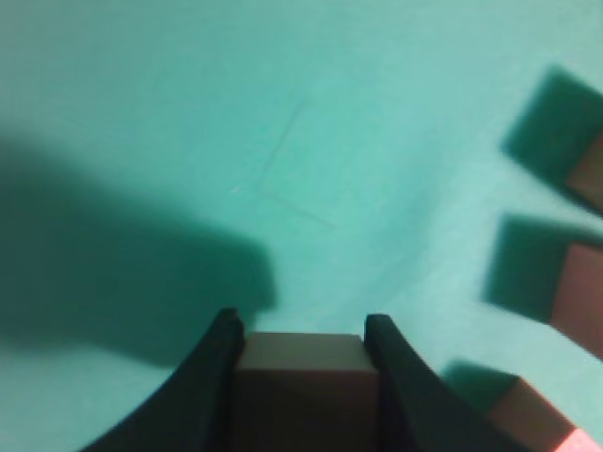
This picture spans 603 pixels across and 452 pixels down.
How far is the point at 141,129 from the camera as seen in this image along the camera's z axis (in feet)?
0.46

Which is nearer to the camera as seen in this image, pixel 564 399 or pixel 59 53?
pixel 59 53

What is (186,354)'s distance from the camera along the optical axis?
153 mm

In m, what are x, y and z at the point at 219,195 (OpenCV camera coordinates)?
(-0.025, -0.009, 0.145)

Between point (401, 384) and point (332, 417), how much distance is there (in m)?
0.02

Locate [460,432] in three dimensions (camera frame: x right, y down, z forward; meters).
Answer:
(0.023, 0.030, 0.072)

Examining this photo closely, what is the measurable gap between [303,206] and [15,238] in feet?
0.28

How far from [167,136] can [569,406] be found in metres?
0.16

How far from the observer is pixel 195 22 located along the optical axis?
0.14 metres

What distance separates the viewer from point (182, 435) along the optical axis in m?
0.07

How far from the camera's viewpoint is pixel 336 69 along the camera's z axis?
141 mm

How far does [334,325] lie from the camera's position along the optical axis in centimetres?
15.6

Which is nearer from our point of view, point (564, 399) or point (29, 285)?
point (29, 285)

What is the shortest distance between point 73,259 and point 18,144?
0.04m

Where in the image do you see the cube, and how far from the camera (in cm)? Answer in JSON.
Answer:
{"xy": [304, 380], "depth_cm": 9.8}

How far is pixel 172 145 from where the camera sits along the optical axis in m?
0.14

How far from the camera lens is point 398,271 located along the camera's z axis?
0.506ft
